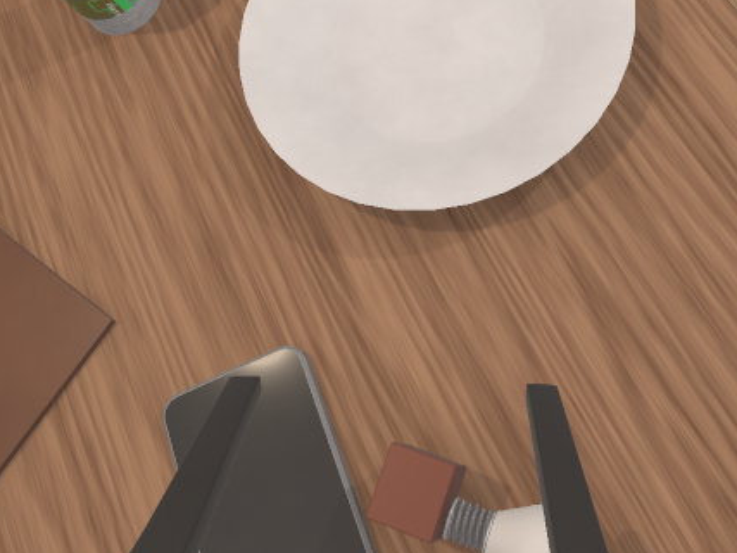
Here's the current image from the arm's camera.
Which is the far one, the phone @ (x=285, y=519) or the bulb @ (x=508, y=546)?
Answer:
The phone
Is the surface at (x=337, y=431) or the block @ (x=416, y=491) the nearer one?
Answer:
The block @ (x=416, y=491)
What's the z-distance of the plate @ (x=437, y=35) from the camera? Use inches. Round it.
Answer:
14 in
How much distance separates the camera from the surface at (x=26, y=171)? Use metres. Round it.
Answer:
0.41 m
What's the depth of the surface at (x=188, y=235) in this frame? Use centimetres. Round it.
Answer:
38 cm
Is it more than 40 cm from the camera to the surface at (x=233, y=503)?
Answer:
No
